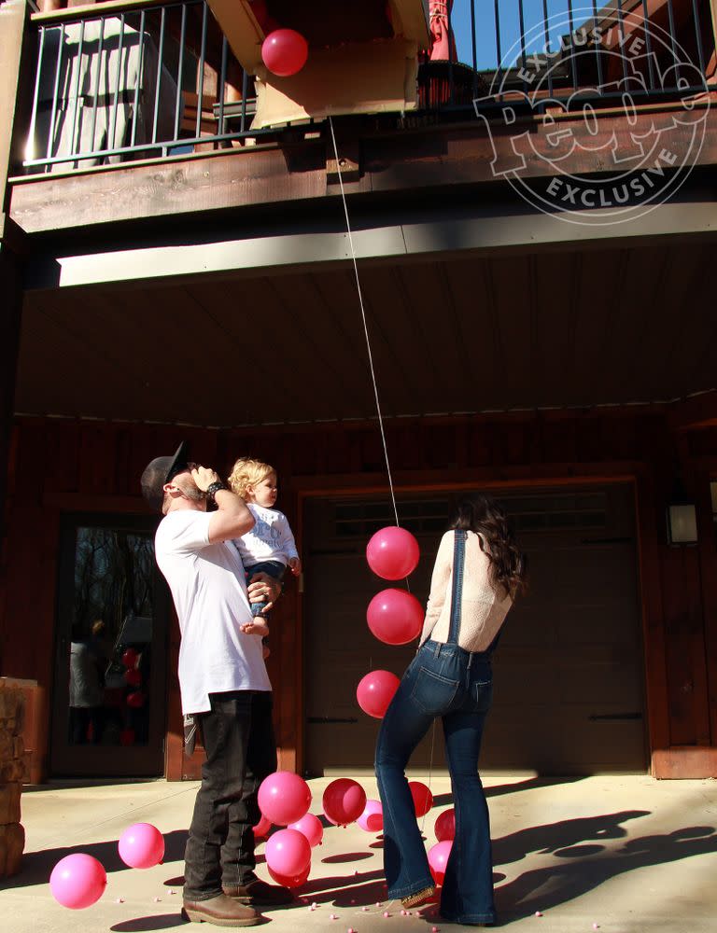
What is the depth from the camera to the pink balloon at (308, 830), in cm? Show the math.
Opposite edges: (295, 821), (320, 844)
Physical size across the line of sight ≈ 12.9 cm
Apparent size = √((320 − 295)² + (844 − 821)²) = 34 px
Focal length ≈ 840 px
Distance = focal length × physical size ÷ apparent size = 840 × 12.9 ÷ 34 = 318.7 cm
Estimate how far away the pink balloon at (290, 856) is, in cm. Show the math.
Opposite edges: (287, 828), (288, 877)
Physical size across the line of sight ≈ 16.3 cm
Apparent size = √((288 − 287)² + (877 − 828)²) = 49 px
Distance = focal length × physical size ÷ apparent size = 840 × 16.3 ÷ 49 = 279.4 cm
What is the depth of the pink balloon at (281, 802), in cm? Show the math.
Opposite edges: (284, 771), (284, 827)
Physical size across the line of sight ≈ 17.5 cm
Apparent size = 827 − 771 = 56 px
Distance = focal length × physical size ÷ apparent size = 840 × 17.5 ÷ 56 = 262.5 cm
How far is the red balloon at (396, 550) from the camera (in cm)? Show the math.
Opposite edges: (392, 526), (392, 581)
Physical size across the line of sight ≈ 19.2 cm
Apparent size = 581 − 526 = 55 px
Distance = focal length × physical size ÷ apparent size = 840 × 19.2 ÷ 55 = 293.2 cm
